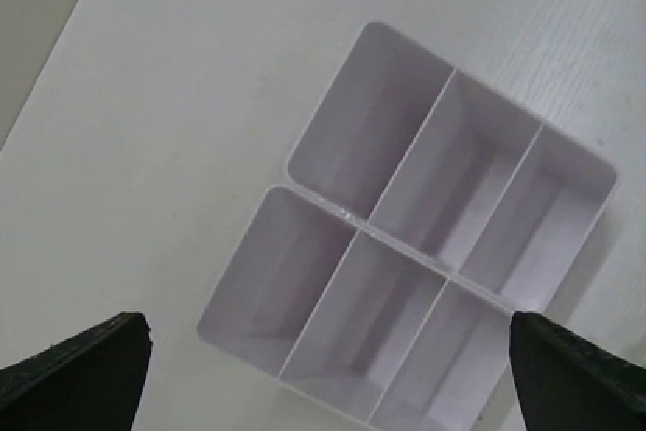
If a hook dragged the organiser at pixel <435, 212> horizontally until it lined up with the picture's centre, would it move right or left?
Left.
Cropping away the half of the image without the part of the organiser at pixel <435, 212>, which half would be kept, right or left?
Right.
